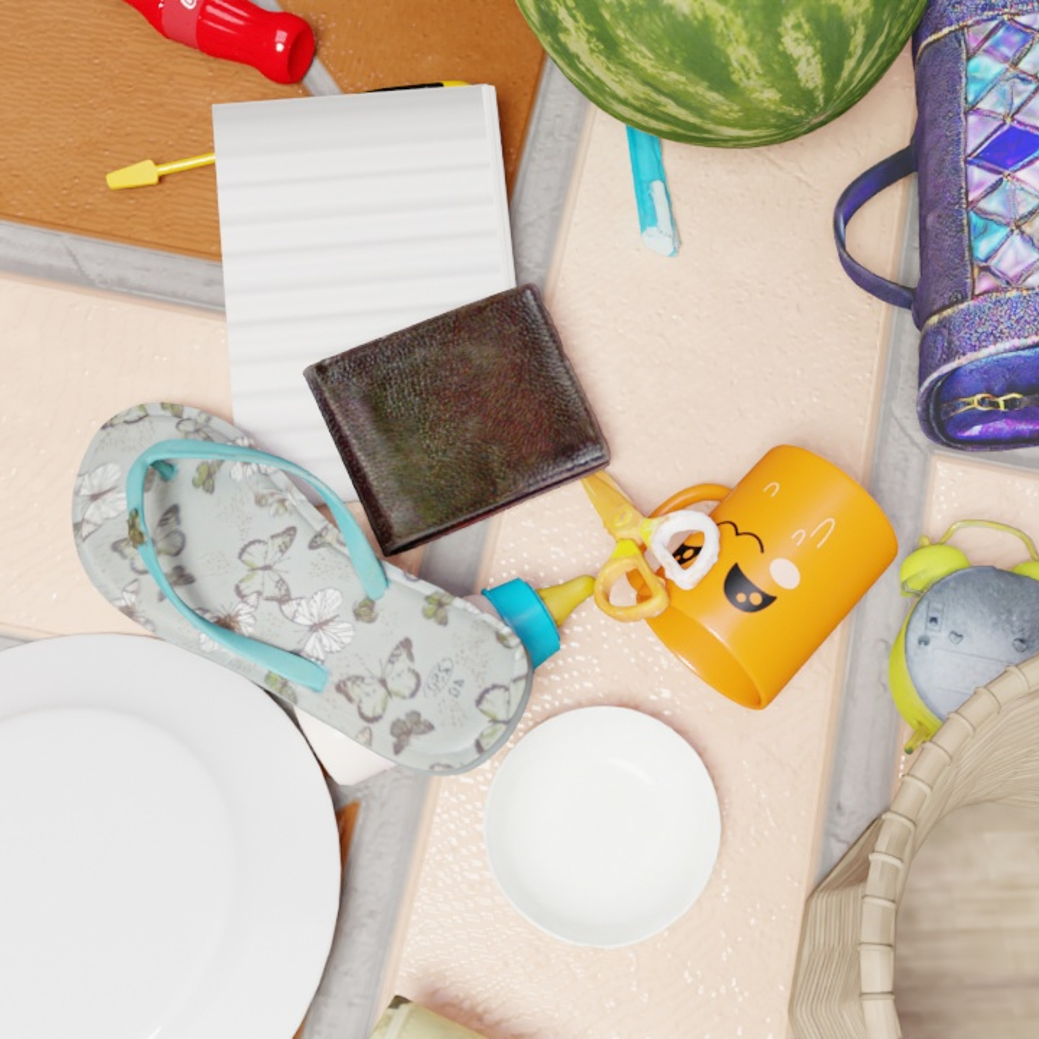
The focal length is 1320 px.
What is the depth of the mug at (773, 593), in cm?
61.5
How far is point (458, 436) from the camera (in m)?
0.62
